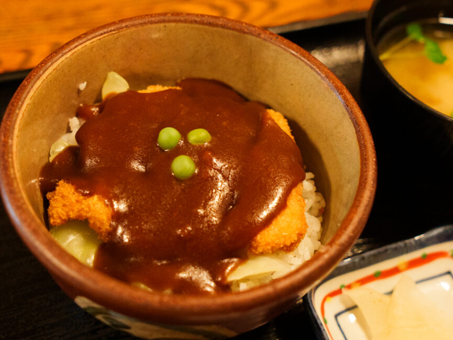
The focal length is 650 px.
[INFO] gripper opening for the breaded pork cutlet: 0.11 m
[INFO] camera depth of the breaded pork cutlet: 0.26 m
